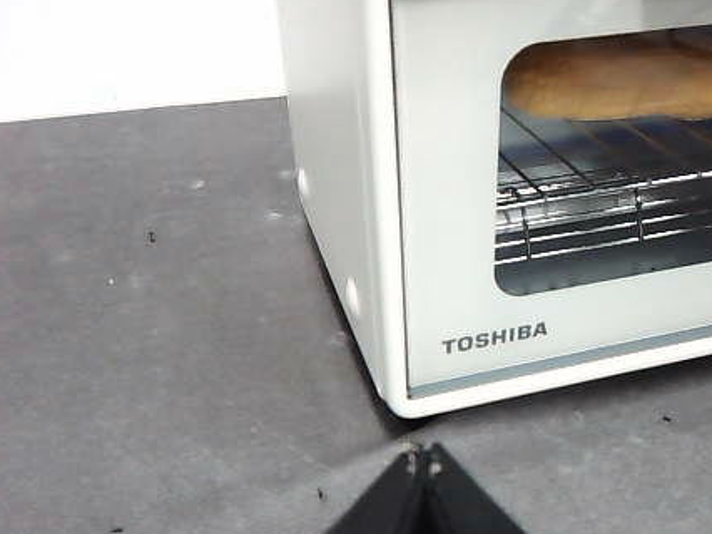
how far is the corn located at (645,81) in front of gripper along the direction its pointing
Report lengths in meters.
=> 0.254
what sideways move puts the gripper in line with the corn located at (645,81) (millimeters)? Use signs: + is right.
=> 99
